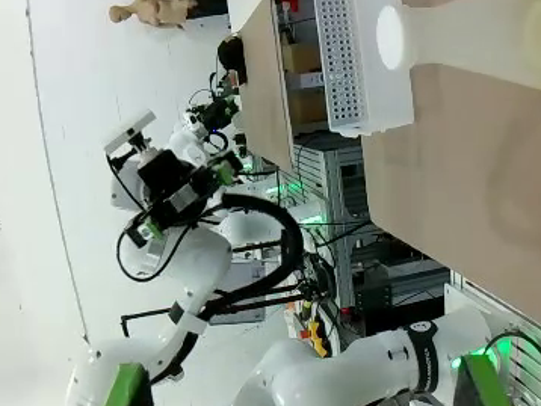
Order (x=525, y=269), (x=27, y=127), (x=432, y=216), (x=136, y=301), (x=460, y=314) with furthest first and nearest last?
1. (x=136, y=301)
2. (x=27, y=127)
3. (x=460, y=314)
4. (x=432, y=216)
5. (x=525, y=269)

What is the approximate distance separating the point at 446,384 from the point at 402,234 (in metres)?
0.264

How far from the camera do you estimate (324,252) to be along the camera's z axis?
2.011 metres

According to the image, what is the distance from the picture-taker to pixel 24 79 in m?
4.131

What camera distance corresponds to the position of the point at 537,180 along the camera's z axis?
0.509 m

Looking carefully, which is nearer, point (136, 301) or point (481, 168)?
point (481, 168)

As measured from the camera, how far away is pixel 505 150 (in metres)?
0.559

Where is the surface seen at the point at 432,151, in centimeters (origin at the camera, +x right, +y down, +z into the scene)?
(22.5, -7.3, 73.7)

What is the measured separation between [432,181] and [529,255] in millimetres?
239

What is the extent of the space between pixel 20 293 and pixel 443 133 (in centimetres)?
441.9

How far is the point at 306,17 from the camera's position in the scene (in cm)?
371.9

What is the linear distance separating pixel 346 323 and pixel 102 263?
304.2cm

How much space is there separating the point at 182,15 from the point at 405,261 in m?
3.102

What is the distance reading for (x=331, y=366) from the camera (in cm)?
82.5

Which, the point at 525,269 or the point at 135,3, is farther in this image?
the point at 135,3

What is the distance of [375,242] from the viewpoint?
2.125 metres

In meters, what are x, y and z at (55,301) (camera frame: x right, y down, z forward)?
(-1.857, 0.830, 4.427)

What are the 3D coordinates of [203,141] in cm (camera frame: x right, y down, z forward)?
(-27.0, -25.0, 218.6)

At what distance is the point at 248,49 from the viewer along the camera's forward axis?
229.5 cm

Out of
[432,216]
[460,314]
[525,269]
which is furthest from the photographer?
[460,314]

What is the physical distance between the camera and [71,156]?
4.330 metres

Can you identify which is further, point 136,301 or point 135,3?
point 136,301

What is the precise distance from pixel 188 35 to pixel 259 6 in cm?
280.7
